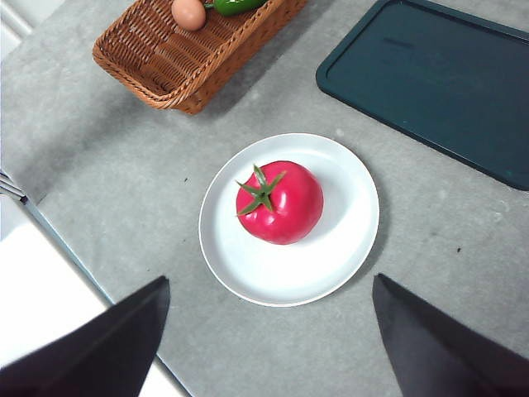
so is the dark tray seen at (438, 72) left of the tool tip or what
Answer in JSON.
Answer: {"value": false}
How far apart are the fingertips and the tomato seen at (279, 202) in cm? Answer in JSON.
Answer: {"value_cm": 20.9}
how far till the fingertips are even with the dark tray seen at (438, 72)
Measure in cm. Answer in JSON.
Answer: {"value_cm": 32.2}
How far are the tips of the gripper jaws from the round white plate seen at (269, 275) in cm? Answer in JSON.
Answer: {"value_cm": 24.9}
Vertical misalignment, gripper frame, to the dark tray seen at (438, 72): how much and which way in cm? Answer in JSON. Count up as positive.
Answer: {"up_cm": 5.2}
